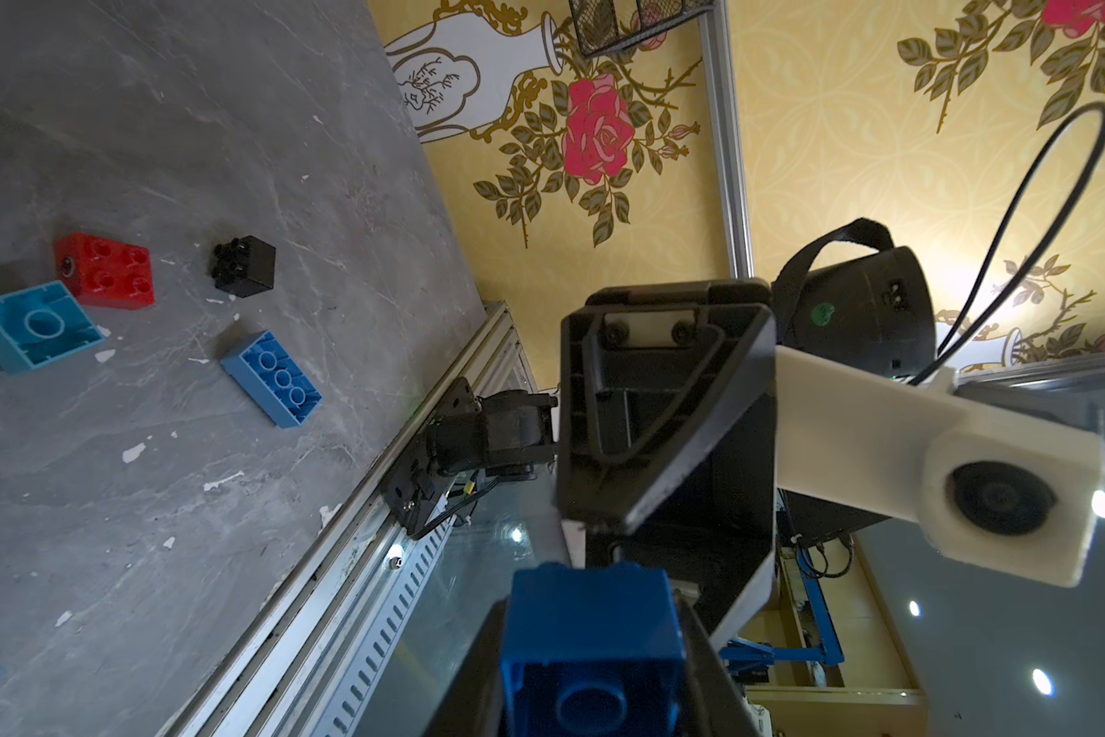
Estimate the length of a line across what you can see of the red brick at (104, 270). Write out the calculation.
Actual size ≈ 3.5 cm
Endpoints: (101, 307), (107, 238)
Size in pixels = √((107 - 101)² + (307 - 238)²) = 69 px
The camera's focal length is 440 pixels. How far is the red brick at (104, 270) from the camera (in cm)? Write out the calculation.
Depth = focal length × actual size / size in pixels = 440 × 3.5 / 69 = 22.3 cm
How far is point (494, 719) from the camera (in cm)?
6.7
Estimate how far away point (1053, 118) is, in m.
0.55
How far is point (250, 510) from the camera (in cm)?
31.0
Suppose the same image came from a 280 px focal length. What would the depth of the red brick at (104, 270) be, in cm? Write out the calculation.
Depth = focal length × actual size / size in pixels = 280 × 3.5 / 69 = 14.2 cm
